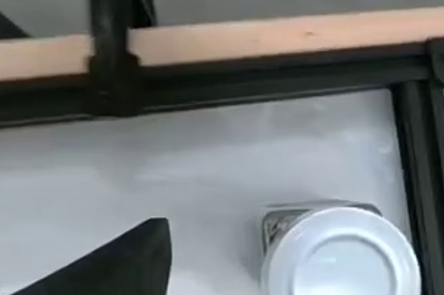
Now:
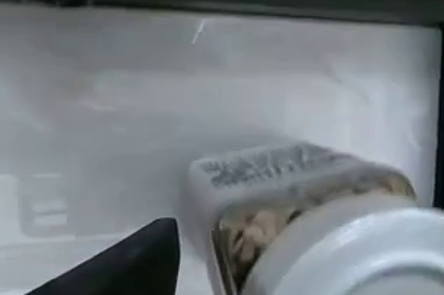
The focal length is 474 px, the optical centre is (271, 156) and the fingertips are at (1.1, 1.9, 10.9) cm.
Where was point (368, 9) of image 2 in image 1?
[327, 85]
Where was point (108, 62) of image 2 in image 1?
[163, 147]
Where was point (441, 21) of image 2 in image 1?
[385, 83]
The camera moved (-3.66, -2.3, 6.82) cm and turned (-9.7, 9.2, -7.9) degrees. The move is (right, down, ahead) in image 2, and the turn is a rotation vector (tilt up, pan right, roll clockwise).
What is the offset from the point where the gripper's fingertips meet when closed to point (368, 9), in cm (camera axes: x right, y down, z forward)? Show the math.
Same point in image 1: (327, 85)
Lens distortion: small
With the camera's turn undone = (327, 85) rotated by (9.7, -9.2, 7.9) degrees = (267, 4)
Shift in x = 267 - 368 = -101 px
Pixels from centre = 267 - 271 = -4 px
Depth = (focal length * move right - pixels from centre * move ahead) / shift = (474 * (-3.66) - (-4) * 6.82) / (-101) = (-1734.84 - (-27.28)) / (-101) = -1707.56 / (-101) = 16.9 cm
Right of the camera = (x - centre x) * depth / focal length = (368 - 271) * 16.9 / 474 = 3.5 cm
Down from the camera = (y - centre y) * depth / focal length = (9 - 156) * 16.9 / 474 = -5.2 cm
Offset = (right, down, depth) - fingertips = (3.5, -5.2, 16.9) - (1.1, 1.9, 10.9) = (2.4, -7.1, 6.0) cm
Between the fingers? no
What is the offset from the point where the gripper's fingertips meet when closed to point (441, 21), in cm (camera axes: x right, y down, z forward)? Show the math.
Same point in image 1: (385, 83)
Lens distortion: small
With the camera's turn undone = (385, 83) rotated by (9.7, -9.2, 7.9) degrees = (324, 13)
Shift in x = 324 - 441 = -117 px
Pixels from centre = 324 - 271 = 53 px
Depth = (focal length * move right - pixels from centre * move ahead) / shift = (474 * (-3.66) - 53 * 6.82) / (-117) = (-1734.84 - 361.46) / (-117) = -2096.3 / (-117) = 17.9 cm
Right of the camera = (x - centre x) * depth / focal length = (441 - 271) * 17.9 / 474 = 6.4 cm
Down from the camera = (y - centre y) * depth / focal length = (21 - 156) * 17.9 / 474 = -5.1 cm
Offset = (right, down, depth) - fingertips = (6.4, -5.1, 17.9) - (1.1, 1.9, 10.9) = (5.3, -7.0, 7.0) cm
Between the fingers? no
